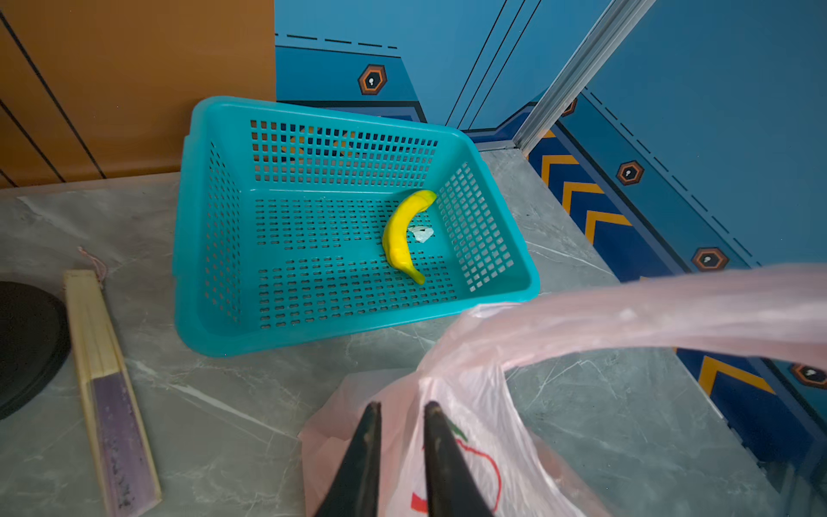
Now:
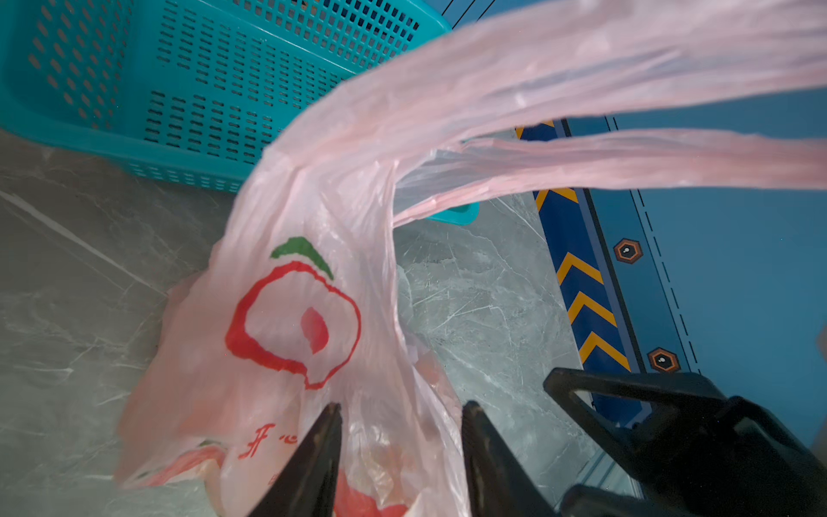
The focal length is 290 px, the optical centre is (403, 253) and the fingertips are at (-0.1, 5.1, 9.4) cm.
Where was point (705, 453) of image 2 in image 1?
out of view
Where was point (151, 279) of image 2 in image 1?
[285, 427]
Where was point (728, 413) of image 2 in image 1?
out of view
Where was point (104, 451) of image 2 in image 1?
out of view
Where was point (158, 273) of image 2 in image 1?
[289, 420]
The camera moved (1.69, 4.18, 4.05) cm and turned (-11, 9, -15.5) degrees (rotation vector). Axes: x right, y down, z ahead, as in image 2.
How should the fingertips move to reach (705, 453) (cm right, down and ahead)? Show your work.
Same point in image 1: out of view, so can't triangulate
Depth ≈ 14.9 cm
Right of the camera ≈ 15.6 cm
Down from the camera ≈ 9.6 cm
From the fingertips = (right, down, depth) − fingertips = (15.6, 9.6, 14.9) − (-0.1, 5.1, 9.4) = (15.7, 4.5, 5.5) cm
Between the fingers? no
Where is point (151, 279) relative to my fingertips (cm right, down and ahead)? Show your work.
Same point in image 1: (285, 427)
Lens distortion: small
With the camera's turn undone = (285, 427) rotated by (11, -9, 15.5) degrees = (204, 328)
Shift in x = 204 − 151 = 53 px
Pixels from centre = 204 − 403 = -199 px
Depth = (focal length × move right − pixels from centre × move ahead) / shift = (290 × 1.69 − (-199) × 4.05) / 53 = (490.1 − (-805.95)) / 53 = 1296.05 / 53 = 24.5 cm
Right of the camera = (x − centre x) × depth / focal length = (151 − 403) × 24.5 / 290 = -21.3 cm
Down from the camera = (y − centre y) × depth / focal length = (279 − 253) × 24.5 / 290 = 2.2 cm
From the fingertips = (right, down, depth) − fingertips = (-21.3, 2.2, 24.5) − (-0.1, 5.1, 9.4) = (-21.2, -2.9, 15.1) cm
Between the fingers? no
